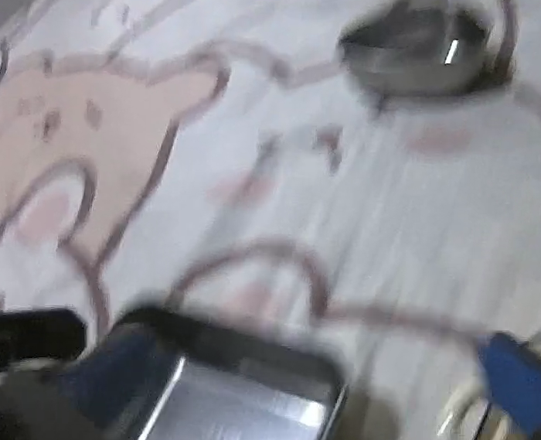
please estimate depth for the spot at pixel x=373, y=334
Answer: 31.3 centimeters.
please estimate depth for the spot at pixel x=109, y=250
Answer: 40.9 centimeters.
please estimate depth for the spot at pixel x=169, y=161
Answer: 45.2 centimeters.
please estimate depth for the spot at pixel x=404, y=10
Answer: 43.4 centimeters.
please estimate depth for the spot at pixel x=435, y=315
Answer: 31.0 centimeters.
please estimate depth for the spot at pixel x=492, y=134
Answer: 38.1 centimeters.
